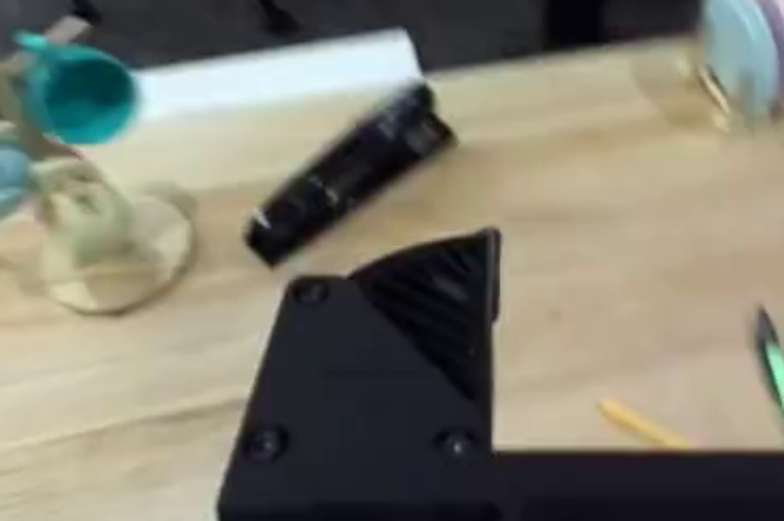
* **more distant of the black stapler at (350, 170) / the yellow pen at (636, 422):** black stapler
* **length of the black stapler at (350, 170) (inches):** 7.0
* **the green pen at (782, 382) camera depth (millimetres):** 508
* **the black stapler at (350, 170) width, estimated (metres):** 0.051
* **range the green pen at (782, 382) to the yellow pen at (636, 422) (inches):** 4.0
